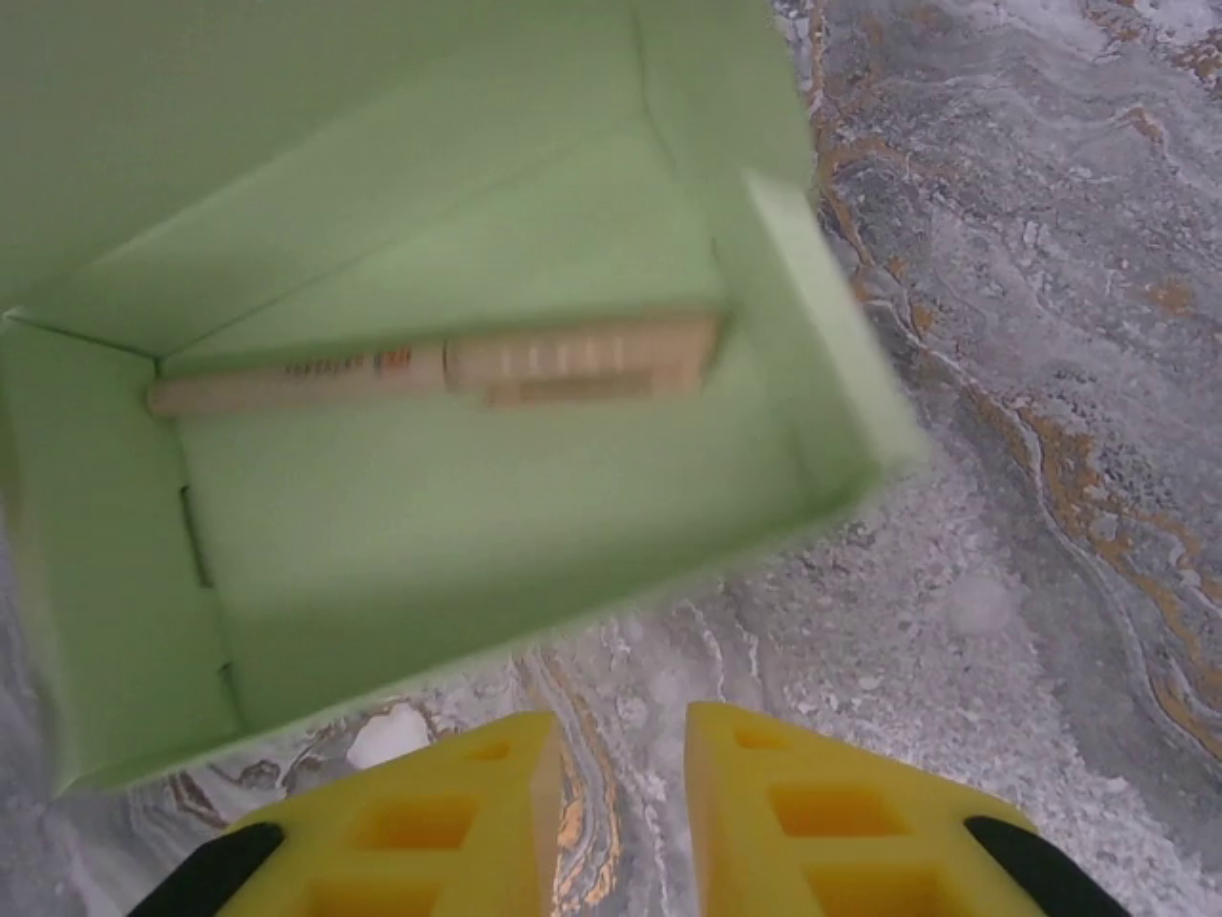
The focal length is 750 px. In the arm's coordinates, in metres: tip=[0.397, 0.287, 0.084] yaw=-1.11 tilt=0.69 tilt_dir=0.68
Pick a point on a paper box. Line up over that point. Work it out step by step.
Paper box: pixel (478, 516)
Where the gripper would land: (678, 697)
Error right in the picture ≈ -0.044 m
Error up in the picture ≈ 0.040 m
Picture right, in the arm's axes = (cos(yaw), sin(yaw)) = (cos(-1.11), sin(-1.11)) = (0.445, -0.896)
Picture up, in the arm's axes = (-sin(yaw), cos(yaw)) = (0.896, 0.445)
Move = error right × picture right + error up × picture up = -0.044 × (0.445, -0.896) + 0.040 × (0.896, 0.445) = (0.016, 0.057) m
New position = tip + move = (0.397, 0.287) + (0.016, 0.057) = (0.413, 0.344) m
Length of the move = √(0.016² + 0.057²) = 0.059 m
Lined up to begin with (within 0.02 m)? 0.059 ≥ 0.02, so no
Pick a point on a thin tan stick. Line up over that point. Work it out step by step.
Thin tan stick: pixel (432, 363)
Where the gripper would land: (678, 697)
Error right in the picture ≈ -0.049 m
Error up in the picture ≈ 0.071 m
Picture right, in the arm's axes = (cos(yaw), sin(yaw)) = (cos(-1.11), sin(-1.11)) = (0.445, -0.896)
Picture up, in the arm's axes = (-sin(yaw), cos(yaw)) = (0.896, 0.445)
Move = error right × picture right + error up × picture up = -0.049 × (0.445, -0.896) + 0.071 × (0.896, 0.445) = (0.042, 0.075) m
New position = tip + move = (0.397, 0.287) + (0.042, 0.075) = (0.439, 0.362) m
Length of the move = √(0.042² + 0.075²) = 0.086 m
Lined up to begin with (within 0.02 m)? 0.086 ≥ 0.02, so no
